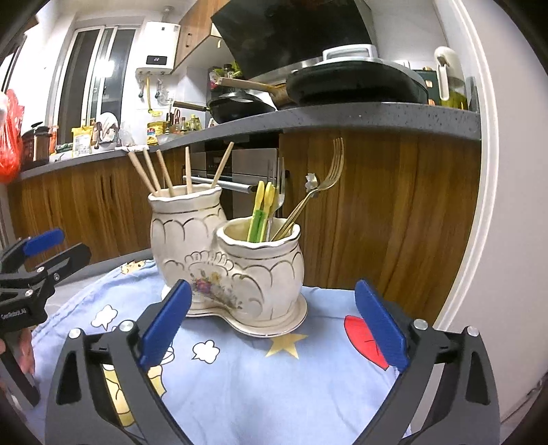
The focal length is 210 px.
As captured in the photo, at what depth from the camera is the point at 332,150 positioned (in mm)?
385

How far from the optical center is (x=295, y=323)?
205 mm

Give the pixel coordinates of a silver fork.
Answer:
(279, 185)

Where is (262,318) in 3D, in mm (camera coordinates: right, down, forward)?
(-9, 92, 192)

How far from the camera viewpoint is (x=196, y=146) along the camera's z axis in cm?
91.8

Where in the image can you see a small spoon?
[311,180]

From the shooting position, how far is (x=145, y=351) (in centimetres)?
5.6

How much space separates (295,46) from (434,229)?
109.4cm

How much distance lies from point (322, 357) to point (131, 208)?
4.532 feet

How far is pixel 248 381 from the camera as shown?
15.5 cm

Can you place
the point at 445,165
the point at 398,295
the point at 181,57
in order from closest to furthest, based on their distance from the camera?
1. the point at 445,165
2. the point at 398,295
3. the point at 181,57

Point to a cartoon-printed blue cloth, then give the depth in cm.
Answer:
(240, 383), 15.1 cm

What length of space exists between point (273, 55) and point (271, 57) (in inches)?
0.74

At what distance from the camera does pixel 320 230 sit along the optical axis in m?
0.452

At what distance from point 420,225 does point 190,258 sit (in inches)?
13.40

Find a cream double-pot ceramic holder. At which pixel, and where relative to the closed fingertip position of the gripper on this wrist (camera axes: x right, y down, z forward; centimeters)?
[233, 260], offset (-3.4, -0.5, 5.1)

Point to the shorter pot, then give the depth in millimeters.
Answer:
[262,270], 174 millimeters

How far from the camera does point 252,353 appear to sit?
0.188 metres

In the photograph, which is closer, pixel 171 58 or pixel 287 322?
pixel 287 322

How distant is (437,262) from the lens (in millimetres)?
271

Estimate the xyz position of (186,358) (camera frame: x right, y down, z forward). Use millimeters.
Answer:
(-89, 139, 173)

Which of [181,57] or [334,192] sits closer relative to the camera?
[334,192]
